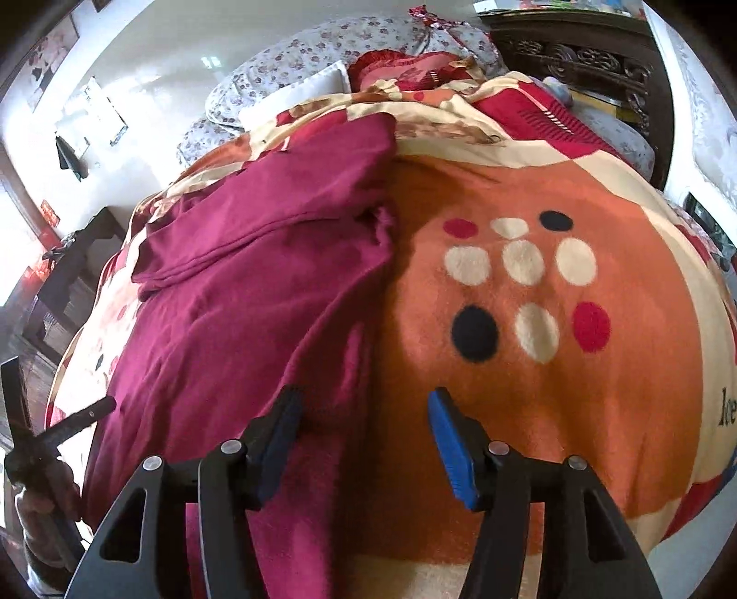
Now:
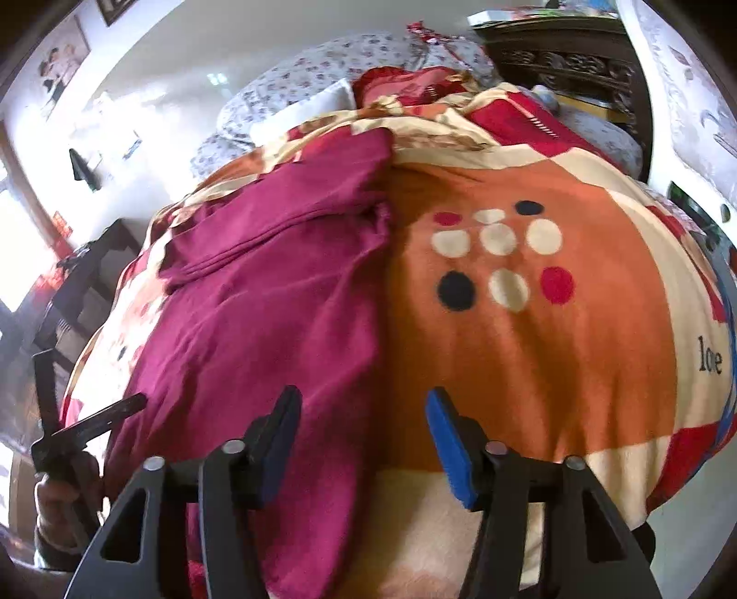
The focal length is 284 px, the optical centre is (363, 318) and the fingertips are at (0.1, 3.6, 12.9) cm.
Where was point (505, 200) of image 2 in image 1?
[527, 208]
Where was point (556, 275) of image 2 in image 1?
[590, 314]
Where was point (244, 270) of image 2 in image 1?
[219, 281]
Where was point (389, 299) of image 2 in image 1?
[392, 340]
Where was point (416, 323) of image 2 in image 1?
[426, 372]
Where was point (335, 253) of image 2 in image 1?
[325, 269]
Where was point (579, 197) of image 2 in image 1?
[612, 214]
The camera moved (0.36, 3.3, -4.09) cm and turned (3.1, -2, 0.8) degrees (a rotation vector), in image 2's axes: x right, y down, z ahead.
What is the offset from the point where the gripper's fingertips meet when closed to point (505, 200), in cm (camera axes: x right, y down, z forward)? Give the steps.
Match in image 1: (527, 208)
Lens distortion: too large to triangulate
Depth ≈ 23.9 cm
Right of the camera ≈ 14.1 cm
Down from the camera ≈ -11.7 cm
Offset = (right, down, depth) - fingertips = (14.1, -11.7, 23.9) - (0.1, 3.6, 12.9) = (14.0, -15.3, 11.0) cm
Between the fingers? no
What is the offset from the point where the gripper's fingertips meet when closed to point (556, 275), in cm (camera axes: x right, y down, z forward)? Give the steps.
Match in image 1: (590, 314)
Lens distortion: too large to triangulate
Depth ≈ 16.7 cm
Right of the camera ≈ 13.8 cm
Down from the camera ≈ -3.0 cm
Offset = (right, down, depth) - fingertips = (13.8, -3.0, 16.7) - (0.1, 3.6, 12.9) = (13.7, -6.6, 3.8) cm
Between the fingers? no
